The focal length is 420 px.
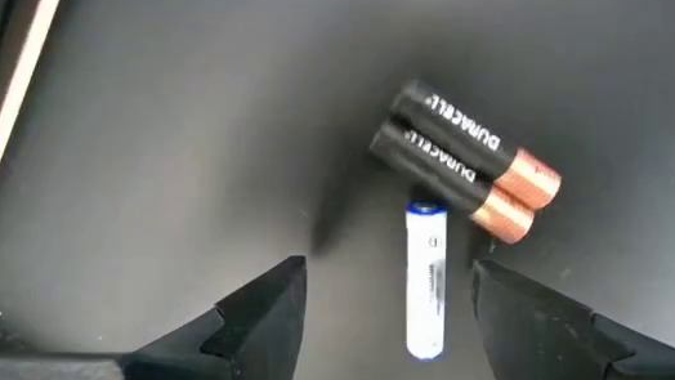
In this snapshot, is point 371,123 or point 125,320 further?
point 125,320

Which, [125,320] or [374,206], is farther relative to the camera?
[125,320]

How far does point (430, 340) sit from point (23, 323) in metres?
0.131

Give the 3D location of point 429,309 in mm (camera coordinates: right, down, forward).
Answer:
(24, 31, 105)

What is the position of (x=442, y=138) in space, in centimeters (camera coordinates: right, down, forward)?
(2.3, -1.1, 9.3)

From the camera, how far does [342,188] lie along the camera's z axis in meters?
0.110

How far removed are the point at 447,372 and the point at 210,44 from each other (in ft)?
0.366

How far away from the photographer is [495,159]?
0.092 metres

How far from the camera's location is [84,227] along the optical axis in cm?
12.4

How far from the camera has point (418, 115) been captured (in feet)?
0.303

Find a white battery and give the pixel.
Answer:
[425,280]

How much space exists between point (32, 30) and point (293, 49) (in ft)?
0.212

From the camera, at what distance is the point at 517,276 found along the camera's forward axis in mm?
90

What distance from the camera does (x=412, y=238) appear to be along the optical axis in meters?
0.104

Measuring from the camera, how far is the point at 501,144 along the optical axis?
9.2cm

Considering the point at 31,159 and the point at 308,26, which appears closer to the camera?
the point at 308,26

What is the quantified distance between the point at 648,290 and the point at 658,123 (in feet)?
0.145

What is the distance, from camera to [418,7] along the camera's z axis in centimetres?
9.5
